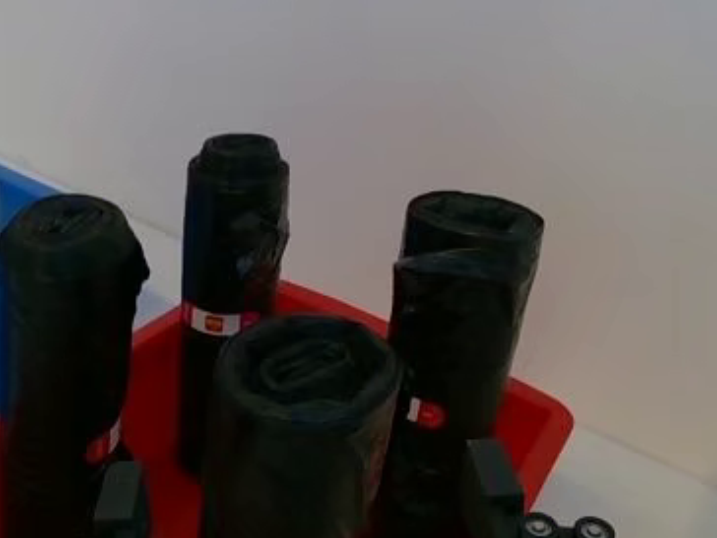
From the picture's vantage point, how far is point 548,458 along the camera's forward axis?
0.31m

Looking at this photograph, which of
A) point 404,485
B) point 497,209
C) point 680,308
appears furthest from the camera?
point 680,308

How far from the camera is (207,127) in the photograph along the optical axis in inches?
20.12

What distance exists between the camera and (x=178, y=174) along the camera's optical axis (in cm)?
54.1

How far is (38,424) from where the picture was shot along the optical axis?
228mm

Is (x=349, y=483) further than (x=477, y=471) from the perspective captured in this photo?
Yes

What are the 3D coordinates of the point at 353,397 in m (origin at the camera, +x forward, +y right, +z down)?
(0.174, -0.001, 0.028)

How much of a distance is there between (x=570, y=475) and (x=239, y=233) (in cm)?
22.9

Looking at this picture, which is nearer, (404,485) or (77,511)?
(77,511)

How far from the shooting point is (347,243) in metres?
0.49

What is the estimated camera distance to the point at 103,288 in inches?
8.33

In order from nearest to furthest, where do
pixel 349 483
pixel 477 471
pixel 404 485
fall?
1. pixel 477 471
2. pixel 349 483
3. pixel 404 485

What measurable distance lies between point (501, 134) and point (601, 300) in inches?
3.98

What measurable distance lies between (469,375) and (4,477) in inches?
6.27

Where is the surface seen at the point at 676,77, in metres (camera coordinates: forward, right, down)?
(0.361, 0.144, -0.087)

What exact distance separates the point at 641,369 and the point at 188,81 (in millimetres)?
326

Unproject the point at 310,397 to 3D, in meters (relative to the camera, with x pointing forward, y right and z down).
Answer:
(0.173, -0.011, 0.028)

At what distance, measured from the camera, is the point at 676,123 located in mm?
368

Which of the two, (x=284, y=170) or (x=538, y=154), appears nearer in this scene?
(x=284, y=170)

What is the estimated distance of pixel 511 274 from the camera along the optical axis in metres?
0.26

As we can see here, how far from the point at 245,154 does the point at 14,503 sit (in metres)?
0.15

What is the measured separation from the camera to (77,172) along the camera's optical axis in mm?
594

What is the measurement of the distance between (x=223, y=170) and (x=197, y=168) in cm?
1.2
